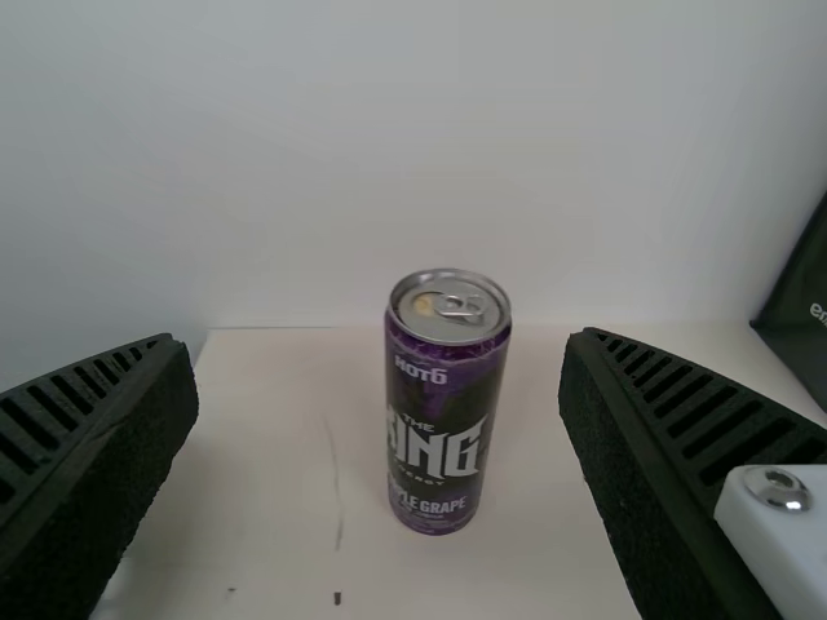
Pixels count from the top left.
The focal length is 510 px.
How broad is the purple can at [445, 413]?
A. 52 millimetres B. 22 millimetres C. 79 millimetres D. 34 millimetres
A
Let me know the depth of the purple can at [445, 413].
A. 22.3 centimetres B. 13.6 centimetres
A
